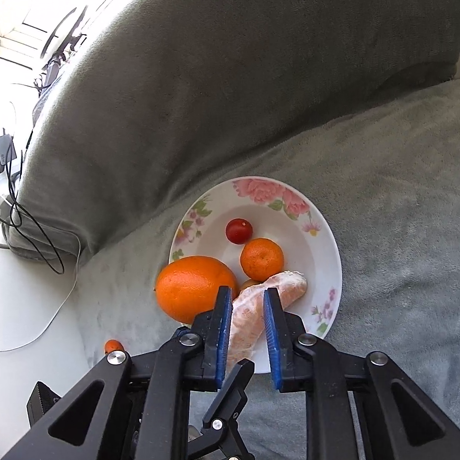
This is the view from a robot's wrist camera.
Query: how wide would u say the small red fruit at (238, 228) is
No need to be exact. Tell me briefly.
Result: The small red fruit at (238, 228): about 25 mm.
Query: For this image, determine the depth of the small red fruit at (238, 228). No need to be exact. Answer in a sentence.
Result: Its depth is about 216 mm.
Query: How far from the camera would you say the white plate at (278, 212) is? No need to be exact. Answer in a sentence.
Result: The camera is 203 mm from the white plate at (278, 212).
